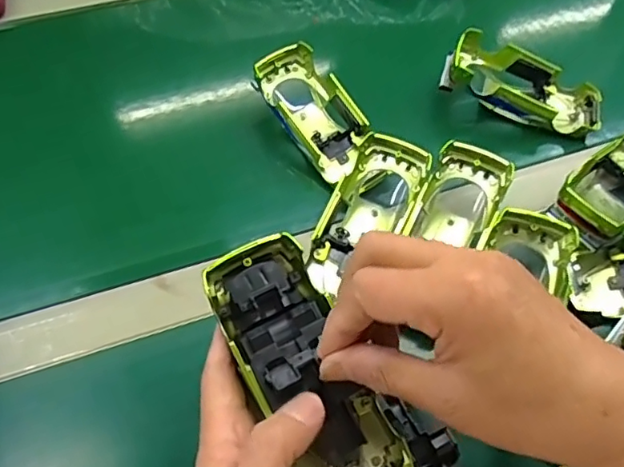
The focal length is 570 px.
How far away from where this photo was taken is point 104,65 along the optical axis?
643 mm

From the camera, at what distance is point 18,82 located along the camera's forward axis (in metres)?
0.575

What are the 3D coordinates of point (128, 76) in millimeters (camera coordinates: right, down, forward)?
(-215, -185, 664)

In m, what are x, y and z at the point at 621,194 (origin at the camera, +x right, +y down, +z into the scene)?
(0.237, -0.030, 0.434)

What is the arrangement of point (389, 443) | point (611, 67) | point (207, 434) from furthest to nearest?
1. point (611, 67)
2. point (389, 443)
3. point (207, 434)

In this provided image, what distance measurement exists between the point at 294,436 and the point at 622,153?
37.2 centimetres

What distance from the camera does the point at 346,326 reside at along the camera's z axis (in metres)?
0.246

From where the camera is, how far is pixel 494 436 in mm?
221

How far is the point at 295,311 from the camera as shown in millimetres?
279

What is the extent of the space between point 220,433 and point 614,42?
0.910 m

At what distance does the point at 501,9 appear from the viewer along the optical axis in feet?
3.296

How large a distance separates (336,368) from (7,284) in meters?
0.277

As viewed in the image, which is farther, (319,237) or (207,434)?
(319,237)

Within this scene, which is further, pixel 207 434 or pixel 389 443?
pixel 389 443

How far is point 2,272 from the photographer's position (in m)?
0.420

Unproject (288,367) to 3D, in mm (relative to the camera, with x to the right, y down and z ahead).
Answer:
(-11, 62, 262)

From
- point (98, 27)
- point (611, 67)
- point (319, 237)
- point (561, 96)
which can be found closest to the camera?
point (319, 237)

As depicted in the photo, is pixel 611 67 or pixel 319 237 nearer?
pixel 319 237

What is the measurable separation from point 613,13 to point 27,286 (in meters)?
0.897

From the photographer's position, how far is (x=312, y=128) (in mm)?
468

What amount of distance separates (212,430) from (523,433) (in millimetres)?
129

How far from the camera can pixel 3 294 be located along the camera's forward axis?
394 millimetres

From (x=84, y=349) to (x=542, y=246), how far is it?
30.9 centimetres
